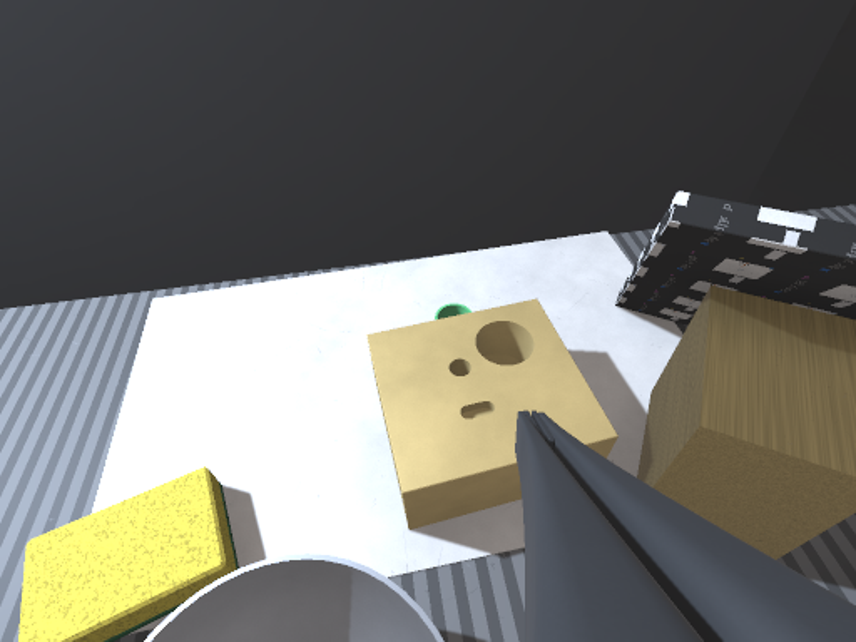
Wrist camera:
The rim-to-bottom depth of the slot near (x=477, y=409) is 0.008 m.
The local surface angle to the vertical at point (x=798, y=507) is 0 degrees.
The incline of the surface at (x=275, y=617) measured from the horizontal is 58 degrees.
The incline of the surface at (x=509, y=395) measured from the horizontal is 0 degrees.
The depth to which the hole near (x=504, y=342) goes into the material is 0.041 m.
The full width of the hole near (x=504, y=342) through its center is 0.043 m.
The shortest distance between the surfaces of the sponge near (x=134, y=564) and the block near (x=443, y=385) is 0.111 m.
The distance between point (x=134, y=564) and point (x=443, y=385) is 0.217 m.
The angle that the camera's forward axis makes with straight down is 42 degrees.
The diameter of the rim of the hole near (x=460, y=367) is 0.016 m.
